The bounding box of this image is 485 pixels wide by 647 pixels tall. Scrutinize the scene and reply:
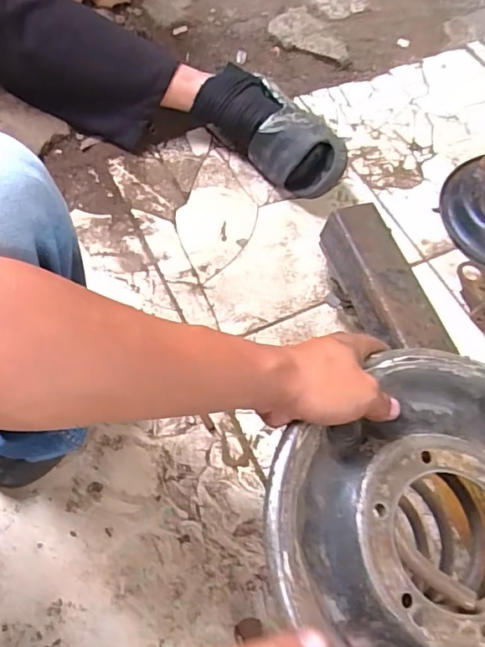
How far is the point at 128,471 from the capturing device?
66.1 centimetres

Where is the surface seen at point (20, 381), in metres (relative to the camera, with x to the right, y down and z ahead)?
(-0.113, 0.029, 0.245)

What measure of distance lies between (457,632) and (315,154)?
626mm

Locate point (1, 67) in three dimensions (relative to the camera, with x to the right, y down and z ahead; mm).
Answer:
(-402, -422, 780)

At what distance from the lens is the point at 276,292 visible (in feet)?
2.647

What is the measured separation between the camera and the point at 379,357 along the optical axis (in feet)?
1.382

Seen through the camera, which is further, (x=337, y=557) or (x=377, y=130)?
(x=377, y=130)

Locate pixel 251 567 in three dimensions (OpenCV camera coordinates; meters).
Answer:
(0.002, 0.291, 0.641)

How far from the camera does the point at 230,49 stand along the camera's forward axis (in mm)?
1032

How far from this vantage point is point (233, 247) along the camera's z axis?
82.9 cm

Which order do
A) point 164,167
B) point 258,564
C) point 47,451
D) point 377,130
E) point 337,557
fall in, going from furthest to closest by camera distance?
1. point 377,130
2. point 164,167
3. point 258,564
4. point 47,451
5. point 337,557

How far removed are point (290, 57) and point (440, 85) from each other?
29.1cm

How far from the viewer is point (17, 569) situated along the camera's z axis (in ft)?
1.936

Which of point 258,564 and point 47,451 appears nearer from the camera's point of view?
point 47,451

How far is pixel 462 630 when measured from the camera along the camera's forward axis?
37.5 centimetres

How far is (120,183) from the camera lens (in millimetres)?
856

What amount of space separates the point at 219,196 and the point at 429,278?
35.9 centimetres

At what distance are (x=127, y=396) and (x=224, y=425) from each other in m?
0.432

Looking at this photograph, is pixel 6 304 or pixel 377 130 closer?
pixel 6 304

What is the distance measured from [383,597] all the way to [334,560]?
0.117ft

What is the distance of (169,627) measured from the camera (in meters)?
0.598

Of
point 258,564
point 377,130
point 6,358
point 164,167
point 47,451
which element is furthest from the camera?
point 377,130

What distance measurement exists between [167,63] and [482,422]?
2.275ft
